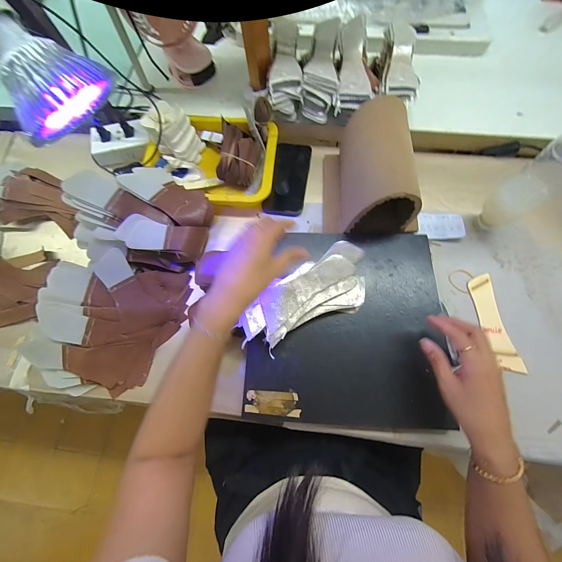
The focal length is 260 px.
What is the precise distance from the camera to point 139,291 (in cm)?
43.3

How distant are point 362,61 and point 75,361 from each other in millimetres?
705

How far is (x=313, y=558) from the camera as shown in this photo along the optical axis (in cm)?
20.0

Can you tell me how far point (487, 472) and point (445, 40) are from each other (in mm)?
755

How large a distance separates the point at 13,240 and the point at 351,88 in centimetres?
71.3

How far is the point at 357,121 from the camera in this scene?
1.456 ft

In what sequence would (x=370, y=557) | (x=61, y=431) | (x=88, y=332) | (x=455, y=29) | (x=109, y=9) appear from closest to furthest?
(x=370, y=557) < (x=88, y=332) < (x=109, y=9) < (x=455, y=29) < (x=61, y=431)

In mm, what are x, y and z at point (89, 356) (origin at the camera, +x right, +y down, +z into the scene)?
(-299, 118, 400)

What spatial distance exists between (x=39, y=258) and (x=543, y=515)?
1037 mm

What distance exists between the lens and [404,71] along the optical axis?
452 mm

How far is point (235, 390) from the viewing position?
1.318ft

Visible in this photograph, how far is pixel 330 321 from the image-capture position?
411mm

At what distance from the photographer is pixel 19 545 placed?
3.628 ft

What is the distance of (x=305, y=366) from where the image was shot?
15.69 inches

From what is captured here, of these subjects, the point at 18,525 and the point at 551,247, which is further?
the point at 18,525

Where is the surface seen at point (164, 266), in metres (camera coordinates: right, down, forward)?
(-0.208, -0.026, 0.457)

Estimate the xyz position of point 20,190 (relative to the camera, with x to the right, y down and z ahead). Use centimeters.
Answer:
(-48.8, -17.0, 48.1)

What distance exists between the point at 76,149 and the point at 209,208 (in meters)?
0.386

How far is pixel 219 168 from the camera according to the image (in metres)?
0.476

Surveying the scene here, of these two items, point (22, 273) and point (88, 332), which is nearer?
point (88, 332)

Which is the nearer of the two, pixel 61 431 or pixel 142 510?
pixel 142 510

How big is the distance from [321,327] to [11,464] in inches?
56.75

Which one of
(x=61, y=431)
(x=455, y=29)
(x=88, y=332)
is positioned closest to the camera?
(x=88, y=332)
